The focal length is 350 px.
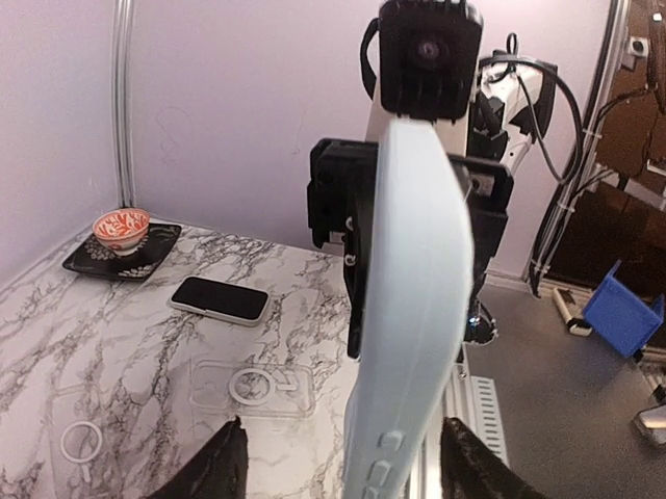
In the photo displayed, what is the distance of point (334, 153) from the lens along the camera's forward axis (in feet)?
0.525

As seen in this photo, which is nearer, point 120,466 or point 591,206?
point 120,466

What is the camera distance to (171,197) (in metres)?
0.795

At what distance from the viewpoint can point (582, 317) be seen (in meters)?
0.599

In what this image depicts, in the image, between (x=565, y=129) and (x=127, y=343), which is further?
(x=565, y=129)

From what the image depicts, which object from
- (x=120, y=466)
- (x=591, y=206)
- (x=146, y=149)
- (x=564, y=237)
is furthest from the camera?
(x=146, y=149)

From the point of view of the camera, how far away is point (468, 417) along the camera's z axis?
1.326 ft

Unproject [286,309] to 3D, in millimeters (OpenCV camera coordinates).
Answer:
(-82, 82, 542)

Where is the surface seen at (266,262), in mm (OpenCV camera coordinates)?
(-135, 11, 647)

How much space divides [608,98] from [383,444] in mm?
758

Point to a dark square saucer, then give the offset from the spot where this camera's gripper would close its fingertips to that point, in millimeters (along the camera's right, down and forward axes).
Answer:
(114, 259), offset (-413, -48, 463)

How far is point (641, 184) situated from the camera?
53.4 cm

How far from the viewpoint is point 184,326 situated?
471 millimetres

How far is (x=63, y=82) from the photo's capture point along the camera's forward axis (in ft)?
1.632

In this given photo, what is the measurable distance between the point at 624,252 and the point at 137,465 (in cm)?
100.6

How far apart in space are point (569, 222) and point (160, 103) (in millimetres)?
952

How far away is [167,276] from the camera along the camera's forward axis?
0.561 meters

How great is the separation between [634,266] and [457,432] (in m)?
0.915

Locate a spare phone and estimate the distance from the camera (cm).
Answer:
[221,299], 51.6 cm
